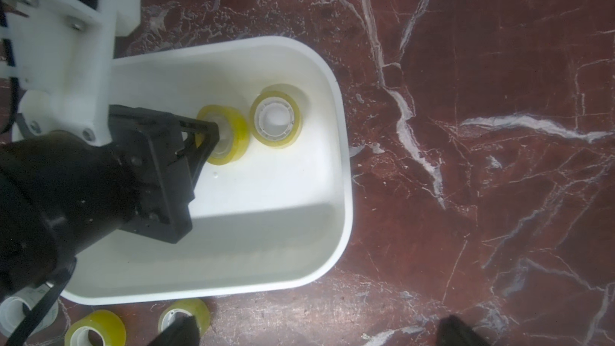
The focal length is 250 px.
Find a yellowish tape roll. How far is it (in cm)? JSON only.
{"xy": [225, 116], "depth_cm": 22.2}
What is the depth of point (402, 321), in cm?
24.5
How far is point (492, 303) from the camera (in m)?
0.24
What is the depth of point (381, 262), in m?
0.24
